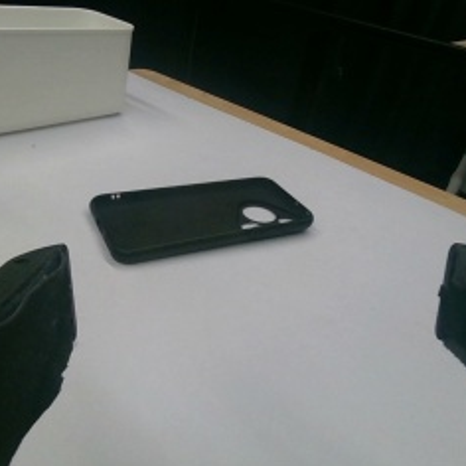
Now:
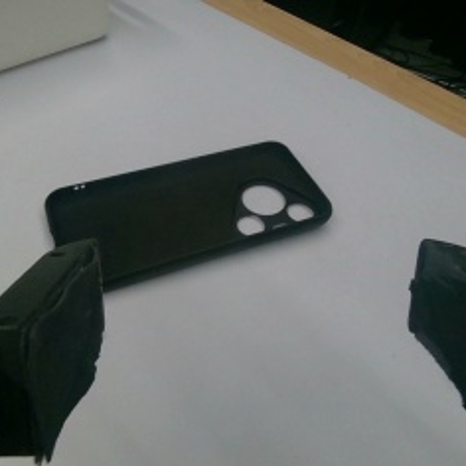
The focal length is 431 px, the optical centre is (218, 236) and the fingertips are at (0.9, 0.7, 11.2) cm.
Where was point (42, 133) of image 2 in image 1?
[77, 164]
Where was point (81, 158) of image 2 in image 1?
[112, 180]
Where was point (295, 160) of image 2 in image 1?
[281, 189]
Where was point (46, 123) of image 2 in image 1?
[80, 159]
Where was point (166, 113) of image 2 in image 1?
[176, 158]
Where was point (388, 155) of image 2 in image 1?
[348, 193]
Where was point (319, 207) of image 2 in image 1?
[303, 216]
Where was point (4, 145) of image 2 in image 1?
[48, 170]
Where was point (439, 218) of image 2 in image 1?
[393, 233]
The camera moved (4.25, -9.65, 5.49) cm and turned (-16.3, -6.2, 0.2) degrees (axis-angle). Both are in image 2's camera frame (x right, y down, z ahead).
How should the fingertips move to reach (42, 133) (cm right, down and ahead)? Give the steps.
Match in image 1: (77, 164)
Lens distortion: small
With the camera's turn undone = (77, 164) rotated by (16.3, 6.2, -0.2) degrees = (116, 33)
Shift in y = 33 − 133 = -100 px
Pixels from centre = 33 − 236 = -203 px
Depth = (focal length × move down − pixels from centre × move ahead) ÷ shift = (431 × (-9.65) − (-203) × 5.49) ÷ (-100) = (-4159.15 − (-1114.47)) ÷ (-100) = -3044.68 ÷ (-100) = 30.4 cm
Right of the camera = (x − centre x) × depth ÷ focal length = (42 − 218) × 30.4 ÷ 431 = -12.4 cm
Down from the camera = (y − centre y) × depth ÷ focal length = (133 − 236) × 30.4 ÷ 431 = -7.3 cm
From the fingertips = (right, down, depth) − fingertips = (-12.4, -7.3, 30.4) − (0.9, 0.7, 11.2) = (-13.3, -8.0, 19.2) cm
If I closed now, would that point be between the fingertips? no
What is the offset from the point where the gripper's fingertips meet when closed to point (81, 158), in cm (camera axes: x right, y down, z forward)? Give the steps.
Match in image 1: (112, 180)
Lens distortion: small
With the camera's turn undone = (112, 180) rotated by (16.3, 6.2, -0.2) degrees = (154, 50)
Shift in y = 50 − 158 = -108 px
Pixels from centre = 50 − 236 = -186 px
Depth = (focal length × move down − pixels from centre × move ahead) ÷ shift = (431 × (-9.65) − (-186) × 5.49) ÷ (-108) = (-4159.15 − (-1021.14)) ÷ (-108) = -3138.01 ÷ (-108) = 29.1 cm
Right of the camera = (x − centre x) × depth ÷ focal length = (81 − 218) × 29.1 ÷ 431 = -9.2 cm
Down from the camera = (y − centre y) × depth ÷ focal length = (158 − 236) × 29.1 ÷ 431 = -5.3 cm
From the fingertips = (right, down, depth) − fingertips = (-9.2, -5.3, 29.1) − (0.9, 0.7, 11.2) = (-10.1, -6.0, 17.9) cm
If I closed now, would that point be between the fingertips? no
